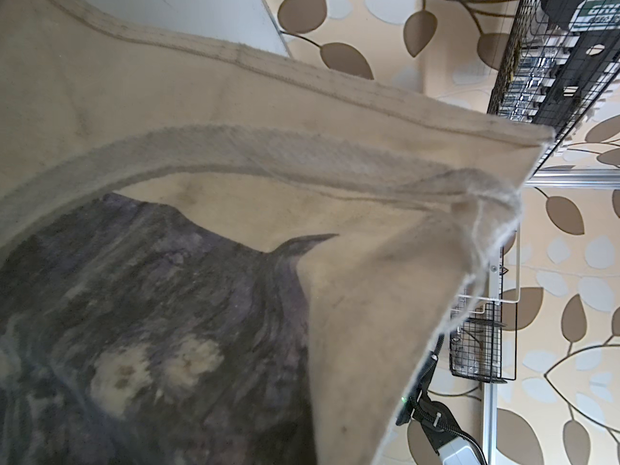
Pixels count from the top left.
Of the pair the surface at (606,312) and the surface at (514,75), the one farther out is the surface at (606,312).
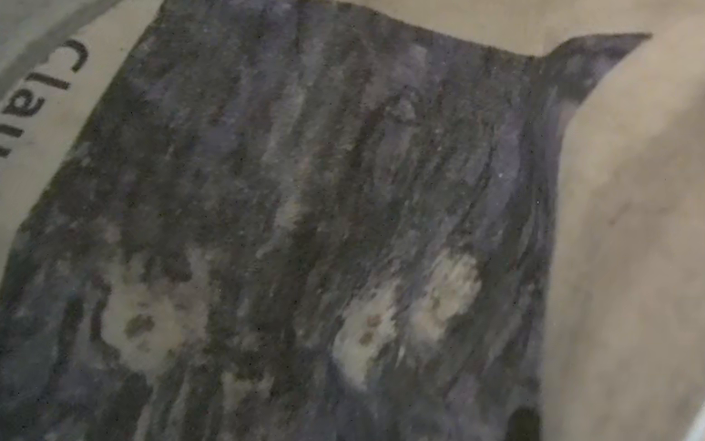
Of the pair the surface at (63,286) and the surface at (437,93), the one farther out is the surface at (63,286).
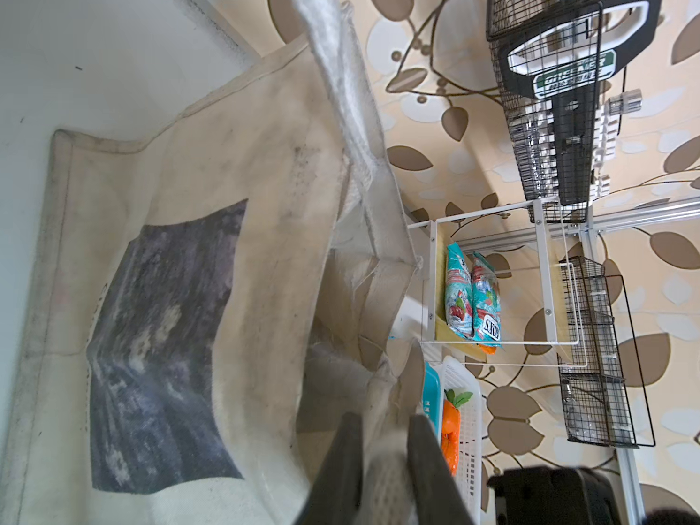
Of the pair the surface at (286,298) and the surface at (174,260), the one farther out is the surface at (174,260).
